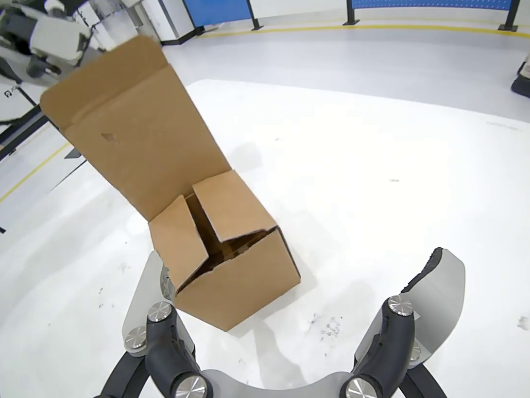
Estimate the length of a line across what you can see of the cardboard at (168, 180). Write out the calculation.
Real span ≈ 19.9 cm
Edges: (90, 63), (256, 311)
Apparent span = √((256 - 90)² + (311 - 63)²) = 298 px
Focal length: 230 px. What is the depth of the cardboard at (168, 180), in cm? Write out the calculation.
Distance = focal length · real span / apparent span = 230 · 19.9 / 298 = 15.4 cm
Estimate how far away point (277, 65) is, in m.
2.106
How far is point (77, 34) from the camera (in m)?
0.118
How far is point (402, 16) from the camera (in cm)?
196.0
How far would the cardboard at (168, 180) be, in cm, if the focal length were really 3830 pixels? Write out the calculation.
Distance = focal length · real span / apparent span = 3830 · 19.9 / 298 = 255.8 cm
